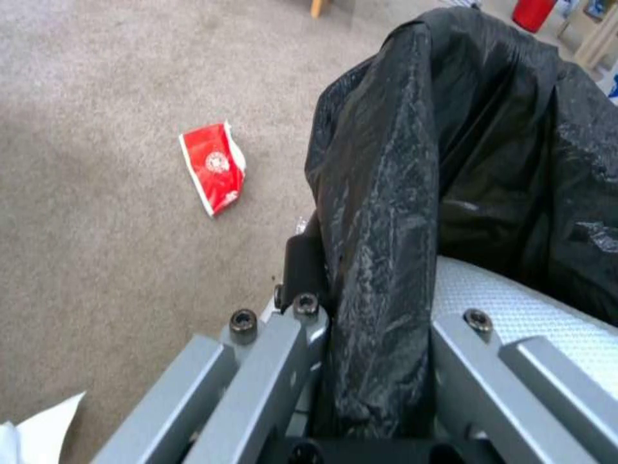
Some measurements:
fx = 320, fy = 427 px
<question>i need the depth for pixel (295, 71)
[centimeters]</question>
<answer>91.0</answer>
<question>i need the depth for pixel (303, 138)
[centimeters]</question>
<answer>75.3</answer>
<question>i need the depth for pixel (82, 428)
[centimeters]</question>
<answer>35.9</answer>
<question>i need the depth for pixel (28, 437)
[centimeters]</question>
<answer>31.5</answer>
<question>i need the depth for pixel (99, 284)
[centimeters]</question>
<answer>44.7</answer>
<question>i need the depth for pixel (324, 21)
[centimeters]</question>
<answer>115.9</answer>
